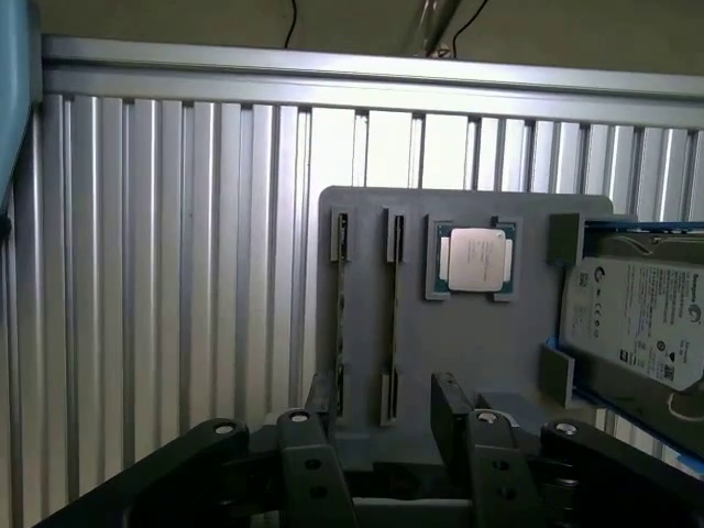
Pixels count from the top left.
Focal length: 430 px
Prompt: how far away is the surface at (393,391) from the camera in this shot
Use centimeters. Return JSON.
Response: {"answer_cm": 29.8}

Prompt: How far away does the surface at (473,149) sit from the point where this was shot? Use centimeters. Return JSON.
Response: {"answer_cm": 30.7}

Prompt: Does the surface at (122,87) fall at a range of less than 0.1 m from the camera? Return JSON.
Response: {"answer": false}

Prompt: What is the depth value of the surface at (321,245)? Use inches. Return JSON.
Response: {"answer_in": 11.9}

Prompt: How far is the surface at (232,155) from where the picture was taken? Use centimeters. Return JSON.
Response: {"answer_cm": 29.7}

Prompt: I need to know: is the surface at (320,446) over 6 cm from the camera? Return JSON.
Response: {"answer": true}

